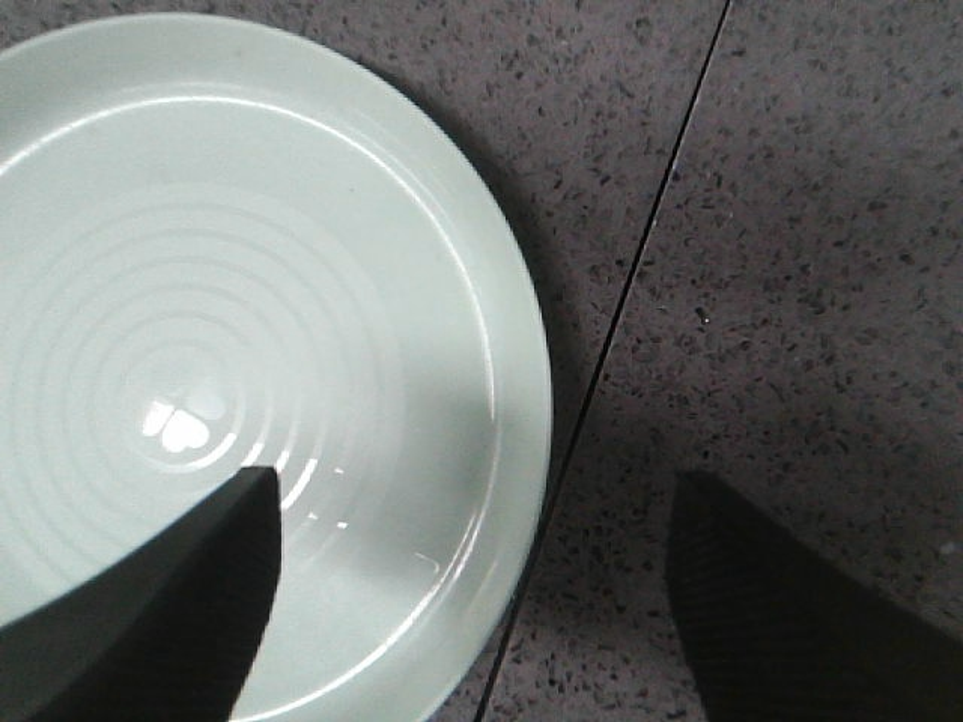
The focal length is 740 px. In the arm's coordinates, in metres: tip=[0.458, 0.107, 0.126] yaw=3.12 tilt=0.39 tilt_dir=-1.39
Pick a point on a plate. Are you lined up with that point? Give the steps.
Plate: at (259, 266)
Going straight down, the gripper lands at: (496, 458)
Offset right in the image ≈ -0.063 m
Offset up in the image ≈ 0.048 m
Image right, in the arm's axes = (cos(yaw), sin(yaw)) = (cos(3.12), sin(3.12)) = (-1.000, 0.022)
Image up, in the arm's axes = (-sin(yaw), cos(yaw)) = (-0.022, -1.000)
Move = offset right × image right + offset up × image up = -0.063 × (-1.000, 0.022) + 0.048 × (-0.022, -1.000) = (0.062, -0.049) m
New position = tip + move = (0.458, 0.107) + (0.062, -0.049) = (0.520, 0.058) m
Distance to move = √(0.062² + (-0.049)²) = 0.079 m
Lined up (within 0.02 m)? 0.079 ≥ 0.02, so no
